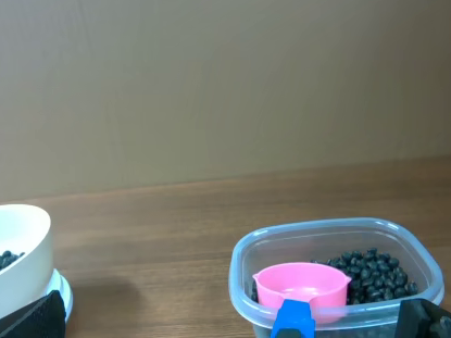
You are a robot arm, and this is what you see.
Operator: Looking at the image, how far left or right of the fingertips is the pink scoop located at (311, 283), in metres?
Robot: Probably 0.065 m to the right.
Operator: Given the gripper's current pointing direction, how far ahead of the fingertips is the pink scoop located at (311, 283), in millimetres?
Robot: Around 175 mm forward.
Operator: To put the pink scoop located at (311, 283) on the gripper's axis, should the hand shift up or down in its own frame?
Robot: Go down.
